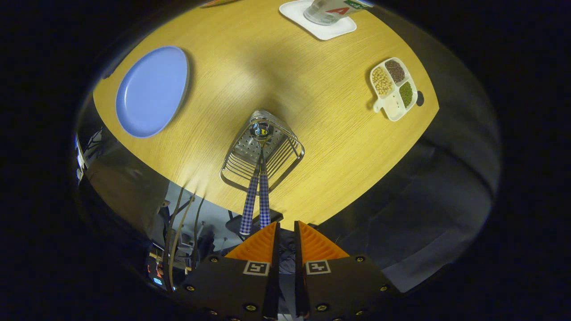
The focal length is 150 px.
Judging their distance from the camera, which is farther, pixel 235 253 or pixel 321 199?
pixel 321 199

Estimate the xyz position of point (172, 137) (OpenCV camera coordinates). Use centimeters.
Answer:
(-22.8, -6.6, 21.4)

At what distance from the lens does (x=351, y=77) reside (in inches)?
8.29

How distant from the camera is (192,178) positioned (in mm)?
277

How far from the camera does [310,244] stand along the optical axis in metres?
0.09

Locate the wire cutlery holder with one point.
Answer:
(285,154)

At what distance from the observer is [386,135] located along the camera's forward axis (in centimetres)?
30.8

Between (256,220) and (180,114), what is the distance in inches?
14.31

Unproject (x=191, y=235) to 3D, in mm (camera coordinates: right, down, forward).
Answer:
(-1387, 1116, 1498)

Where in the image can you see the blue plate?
[151, 91]

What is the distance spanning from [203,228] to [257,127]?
187.3 cm

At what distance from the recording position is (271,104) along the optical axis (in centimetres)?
22.5

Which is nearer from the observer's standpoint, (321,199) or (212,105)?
(212,105)

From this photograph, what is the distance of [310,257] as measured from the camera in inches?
3.05

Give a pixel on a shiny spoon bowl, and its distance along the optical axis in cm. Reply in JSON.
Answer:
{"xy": [261, 129], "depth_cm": 23.4}

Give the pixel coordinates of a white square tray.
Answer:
(324, 32)

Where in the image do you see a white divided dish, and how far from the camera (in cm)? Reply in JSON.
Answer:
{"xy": [395, 89], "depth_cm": 21.4}

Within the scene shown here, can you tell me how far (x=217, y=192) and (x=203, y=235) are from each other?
1806mm

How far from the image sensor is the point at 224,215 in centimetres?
135.7

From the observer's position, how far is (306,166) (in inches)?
12.50

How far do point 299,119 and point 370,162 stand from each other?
0.789ft
